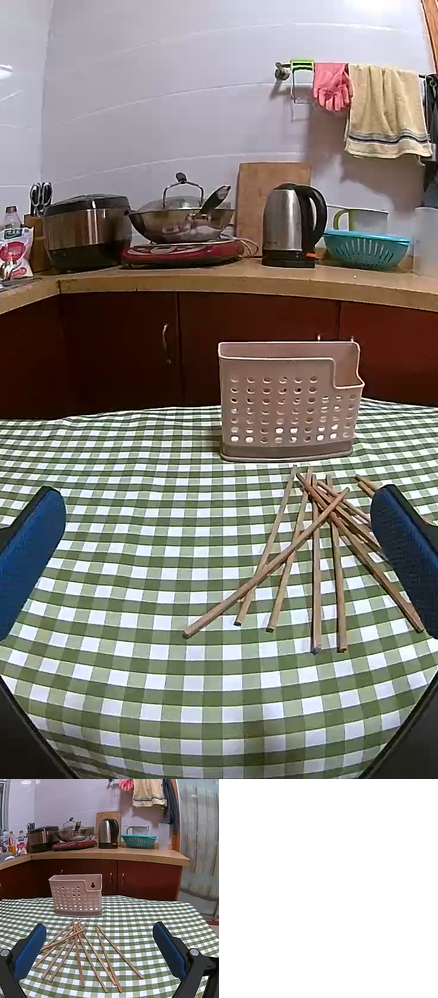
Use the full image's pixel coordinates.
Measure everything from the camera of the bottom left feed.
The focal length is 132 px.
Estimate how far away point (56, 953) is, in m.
0.310
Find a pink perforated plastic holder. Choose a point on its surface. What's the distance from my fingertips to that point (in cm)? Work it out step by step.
Where the fingertips would meet: pixel (99, 924), depth ≈ 12.9 cm
Pink perforated plastic holder: pixel (76, 893), depth ≈ 44.3 cm
Ahead = object depth - fingertip depth = 44.3 - 12.9 = 31.4 cm
Right of the fingertips ≈ -7.8 cm
Down from the fingertips ≈ -1.8 cm
Distance = √(ahead² + right² + down²) = √(31.4² + (-7.8)² + (-1.8)²) = 32.4 cm
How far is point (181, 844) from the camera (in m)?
1.196
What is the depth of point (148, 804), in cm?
92.3
